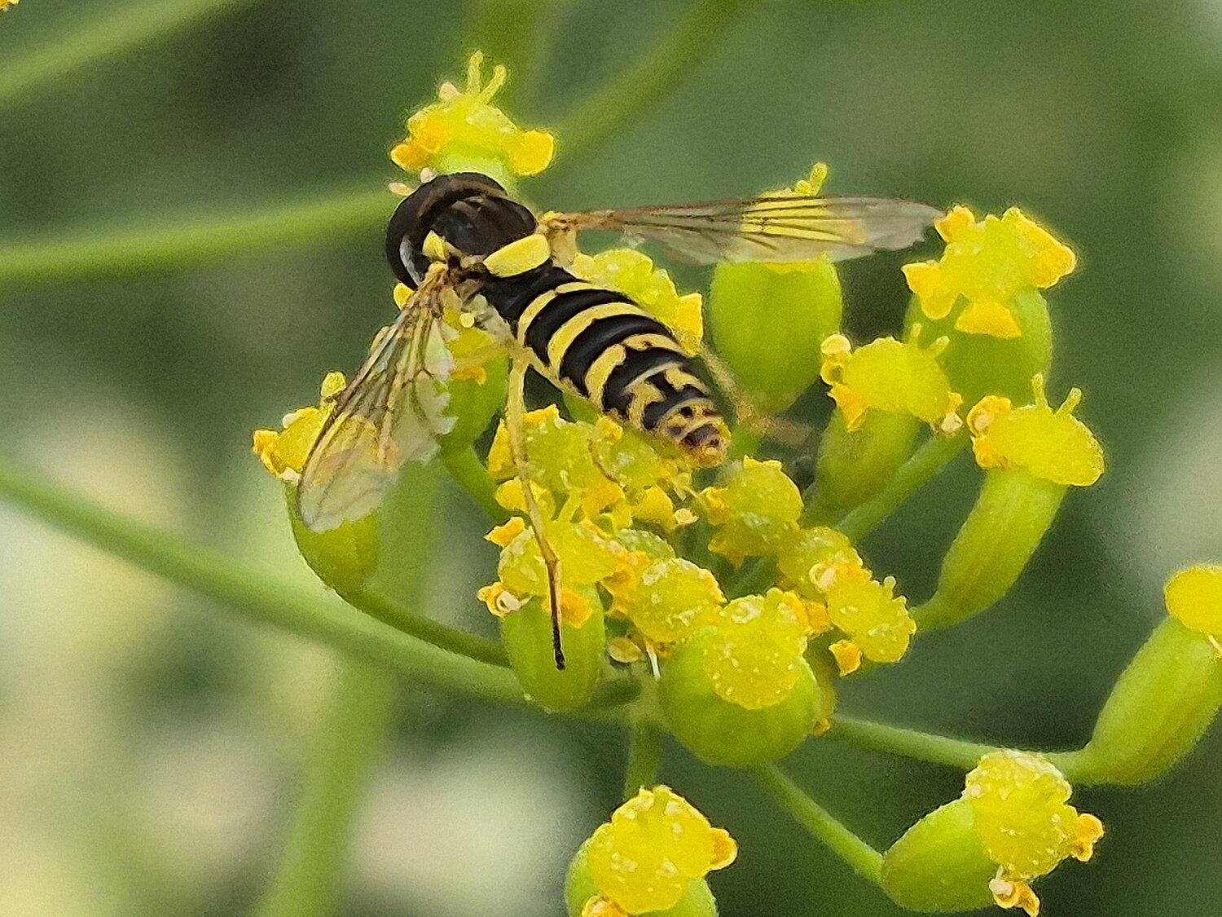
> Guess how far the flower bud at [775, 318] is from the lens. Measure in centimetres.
4.0
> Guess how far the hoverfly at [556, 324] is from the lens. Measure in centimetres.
4.0
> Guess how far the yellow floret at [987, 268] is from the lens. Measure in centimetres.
3.9
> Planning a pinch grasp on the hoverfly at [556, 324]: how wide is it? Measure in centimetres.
1.1
